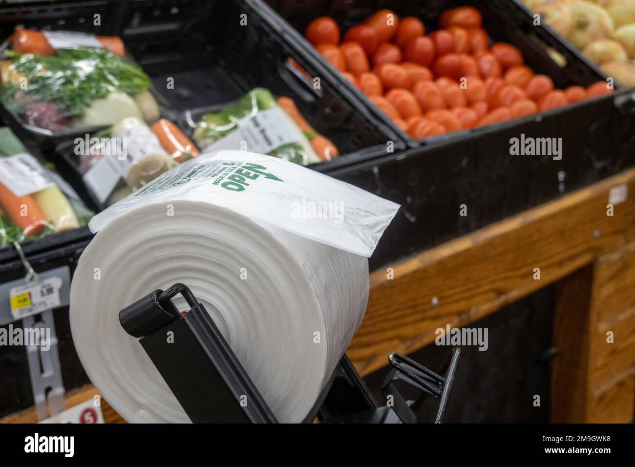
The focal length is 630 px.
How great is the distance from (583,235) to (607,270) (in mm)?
227

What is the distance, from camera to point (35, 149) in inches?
60.5

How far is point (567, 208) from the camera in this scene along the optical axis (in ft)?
6.80

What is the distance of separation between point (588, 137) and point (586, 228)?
1.09ft

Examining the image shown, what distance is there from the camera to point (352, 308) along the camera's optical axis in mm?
575

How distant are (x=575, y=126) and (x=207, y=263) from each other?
1.76 m

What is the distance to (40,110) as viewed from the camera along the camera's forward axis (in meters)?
1.57

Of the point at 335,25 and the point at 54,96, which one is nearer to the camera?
the point at 54,96

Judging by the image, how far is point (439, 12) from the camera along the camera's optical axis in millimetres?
2684

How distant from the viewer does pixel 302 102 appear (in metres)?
1.90

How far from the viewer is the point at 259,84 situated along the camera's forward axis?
2.01 metres

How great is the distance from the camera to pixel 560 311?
2.35 meters

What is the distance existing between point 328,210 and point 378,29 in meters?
2.10

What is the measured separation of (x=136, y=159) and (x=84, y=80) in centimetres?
38

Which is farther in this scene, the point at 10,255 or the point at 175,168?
the point at 10,255

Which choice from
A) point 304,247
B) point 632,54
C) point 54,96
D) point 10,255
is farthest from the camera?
point 632,54

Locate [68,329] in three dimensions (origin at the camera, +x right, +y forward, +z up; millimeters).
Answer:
(-449, 1137, -174)

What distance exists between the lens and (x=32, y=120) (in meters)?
1.55

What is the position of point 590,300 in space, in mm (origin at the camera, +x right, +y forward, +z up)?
(975, 2250, -238)

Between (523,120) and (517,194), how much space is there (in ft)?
0.84

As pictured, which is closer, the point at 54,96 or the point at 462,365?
the point at 54,96

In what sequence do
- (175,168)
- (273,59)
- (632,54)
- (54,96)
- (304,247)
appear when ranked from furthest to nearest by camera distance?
(632,54), (273,59), (54,96), (175,168), (304,247)

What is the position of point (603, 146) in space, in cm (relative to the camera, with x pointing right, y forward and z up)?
(96, 212, 29)
